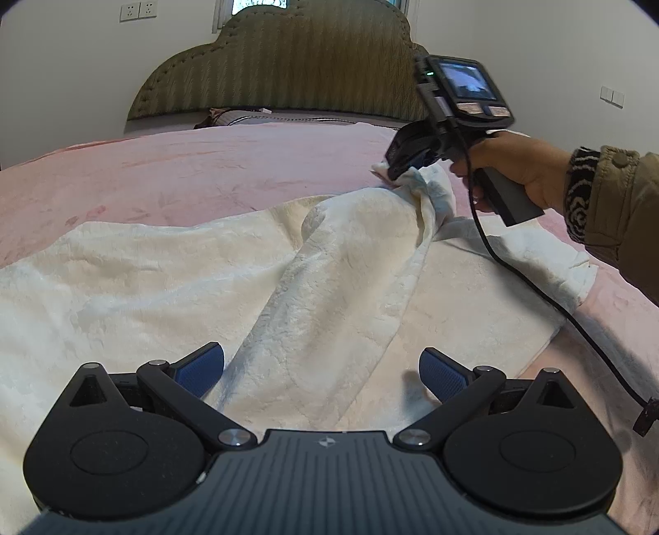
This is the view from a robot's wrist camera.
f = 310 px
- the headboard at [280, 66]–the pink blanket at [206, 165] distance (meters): 1.203
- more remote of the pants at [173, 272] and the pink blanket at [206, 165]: pink blanket
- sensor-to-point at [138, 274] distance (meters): 0.175
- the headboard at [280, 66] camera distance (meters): 1.226
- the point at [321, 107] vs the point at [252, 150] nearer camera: point at [252, 150]
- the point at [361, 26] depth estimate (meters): 1.265
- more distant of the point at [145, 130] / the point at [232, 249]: point at [145, 130]
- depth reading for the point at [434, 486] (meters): 0.046
